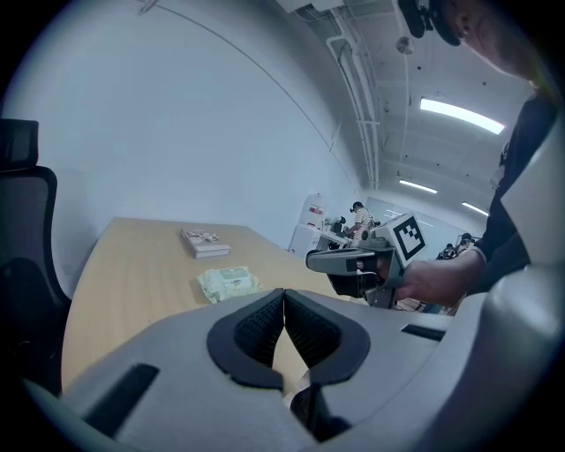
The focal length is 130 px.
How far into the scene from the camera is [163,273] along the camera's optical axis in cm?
33.3

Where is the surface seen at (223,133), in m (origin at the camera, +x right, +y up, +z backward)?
(-0.428, 0.652, -0.817)

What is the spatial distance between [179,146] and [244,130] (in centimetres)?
51.1

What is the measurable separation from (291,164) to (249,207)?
0.717 meters

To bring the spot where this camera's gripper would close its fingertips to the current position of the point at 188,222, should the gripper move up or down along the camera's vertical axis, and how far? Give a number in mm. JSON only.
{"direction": "up", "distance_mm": 56}

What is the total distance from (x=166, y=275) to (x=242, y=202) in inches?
34.91

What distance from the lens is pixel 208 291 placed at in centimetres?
31.3

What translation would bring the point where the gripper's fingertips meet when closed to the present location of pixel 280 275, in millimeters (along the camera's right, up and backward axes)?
(-19, -190, -481)

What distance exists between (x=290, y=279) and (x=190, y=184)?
85.8cm

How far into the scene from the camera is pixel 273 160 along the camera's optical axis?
4.107ft

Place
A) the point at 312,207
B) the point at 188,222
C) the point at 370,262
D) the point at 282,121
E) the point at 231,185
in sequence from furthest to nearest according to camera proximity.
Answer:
the point at 312,207 → the point at 282,121 → the point at 231,185 → the point at 188,222 → the point at 370,262

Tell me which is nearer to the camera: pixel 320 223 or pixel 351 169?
pixel 320 223

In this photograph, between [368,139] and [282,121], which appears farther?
[368,139]

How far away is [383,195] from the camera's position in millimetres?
4546

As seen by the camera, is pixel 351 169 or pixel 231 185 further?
pixel 351 169

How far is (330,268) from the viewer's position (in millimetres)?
187

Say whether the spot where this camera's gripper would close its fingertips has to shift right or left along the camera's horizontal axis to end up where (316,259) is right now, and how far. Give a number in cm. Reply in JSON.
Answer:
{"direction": "right", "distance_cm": 4.4}

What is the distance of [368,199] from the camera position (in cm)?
485.0

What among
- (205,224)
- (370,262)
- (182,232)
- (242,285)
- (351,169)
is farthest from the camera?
(351,169)

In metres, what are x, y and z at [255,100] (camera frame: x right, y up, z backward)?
(-0.229, 1.040, -0.875)

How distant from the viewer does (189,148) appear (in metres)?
0.687

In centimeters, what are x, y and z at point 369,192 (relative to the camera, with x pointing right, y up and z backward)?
(354.5, 124.5, -483.2)

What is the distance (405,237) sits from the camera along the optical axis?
15.4cm

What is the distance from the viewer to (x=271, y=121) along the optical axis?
1.068 metres

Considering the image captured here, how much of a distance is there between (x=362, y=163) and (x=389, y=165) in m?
1.196

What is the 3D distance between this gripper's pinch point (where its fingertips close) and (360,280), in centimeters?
16.0

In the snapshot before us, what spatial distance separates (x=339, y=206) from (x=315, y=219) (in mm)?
1652
